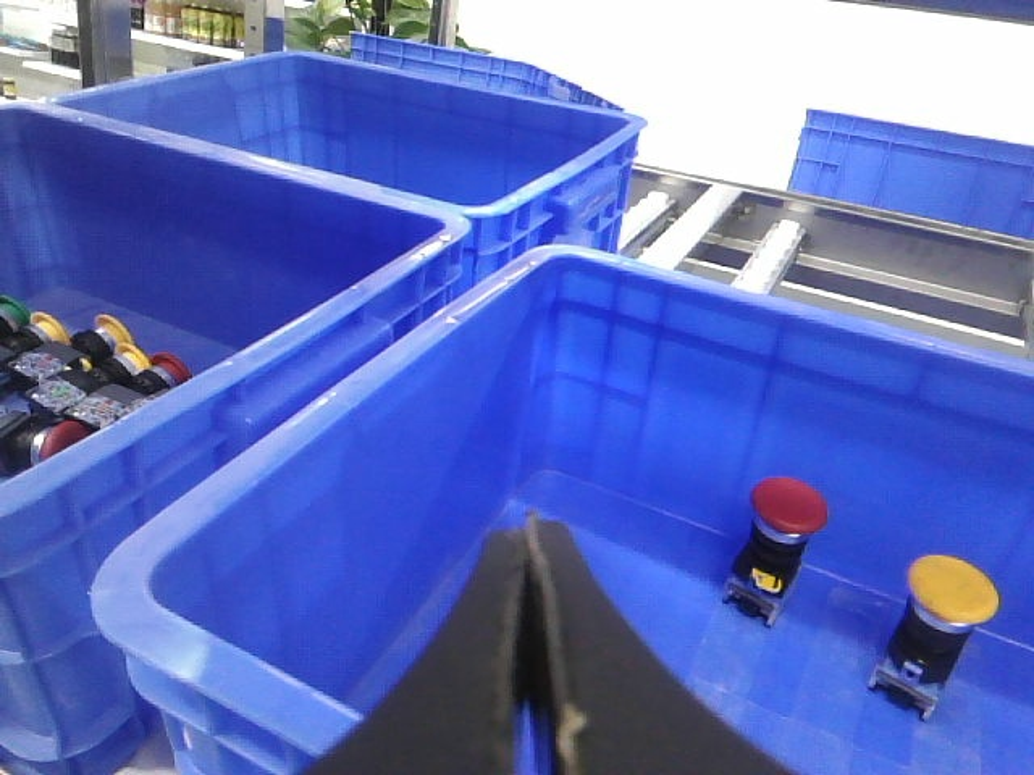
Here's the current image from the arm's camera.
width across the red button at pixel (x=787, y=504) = 3.6 cm
